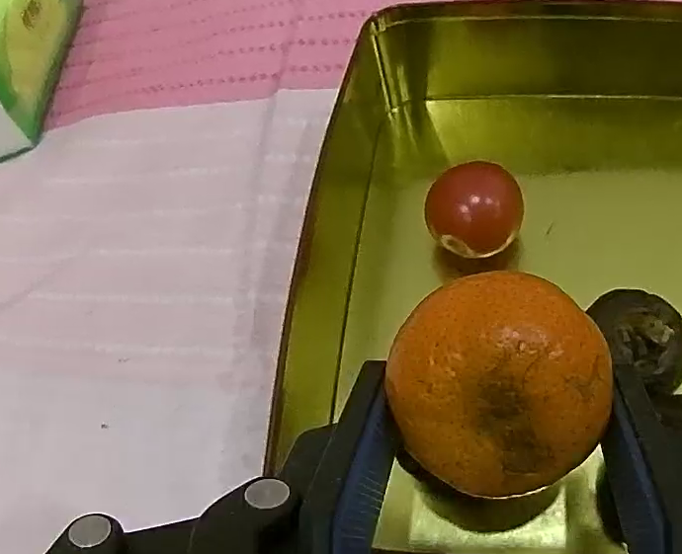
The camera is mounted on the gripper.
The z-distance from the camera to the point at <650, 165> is 200 mm.
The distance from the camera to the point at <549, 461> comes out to 97 mm.
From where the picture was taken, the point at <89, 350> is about 220 mm away.
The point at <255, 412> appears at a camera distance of 192 mm.
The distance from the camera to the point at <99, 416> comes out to 205 mm.
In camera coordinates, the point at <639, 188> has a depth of 197 mm.
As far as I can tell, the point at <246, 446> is 187 mm from the camera.
